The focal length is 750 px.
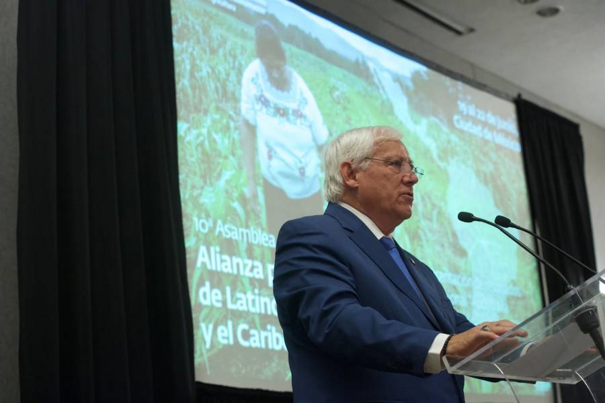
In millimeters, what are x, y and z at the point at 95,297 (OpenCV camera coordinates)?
(-819, 382, 2965)

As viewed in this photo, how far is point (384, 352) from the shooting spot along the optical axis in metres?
1.52

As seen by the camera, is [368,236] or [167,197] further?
[167,197]

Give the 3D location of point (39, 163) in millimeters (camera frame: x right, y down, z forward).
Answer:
(-1022, -147, 2904)

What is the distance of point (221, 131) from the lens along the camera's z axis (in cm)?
372

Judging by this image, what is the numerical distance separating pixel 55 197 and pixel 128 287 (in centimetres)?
50

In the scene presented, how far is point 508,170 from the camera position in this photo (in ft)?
19.7

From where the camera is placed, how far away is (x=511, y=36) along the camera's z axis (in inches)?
241

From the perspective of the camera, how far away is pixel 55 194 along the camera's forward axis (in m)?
2.89

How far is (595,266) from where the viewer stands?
6531 mm

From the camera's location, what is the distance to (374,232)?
2043mm

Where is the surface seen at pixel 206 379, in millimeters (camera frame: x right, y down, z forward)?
(-428, 791, 3316)

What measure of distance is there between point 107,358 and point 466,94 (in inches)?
150

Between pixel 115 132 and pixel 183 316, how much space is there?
86 cm

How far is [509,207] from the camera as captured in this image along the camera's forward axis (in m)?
5.89

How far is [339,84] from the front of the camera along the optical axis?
457 centimetres

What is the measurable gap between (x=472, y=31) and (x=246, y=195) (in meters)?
3.08

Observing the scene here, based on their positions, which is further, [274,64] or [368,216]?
[274,64]

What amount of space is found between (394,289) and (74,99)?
5.99 feet

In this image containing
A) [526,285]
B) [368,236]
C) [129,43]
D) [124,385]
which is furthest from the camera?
[526,285]

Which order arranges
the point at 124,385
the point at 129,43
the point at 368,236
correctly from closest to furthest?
the point at 368,236 → the point at 124,385 → the point at 129,43

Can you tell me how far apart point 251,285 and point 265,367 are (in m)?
0.40

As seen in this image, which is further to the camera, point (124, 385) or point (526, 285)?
point (526, 285)
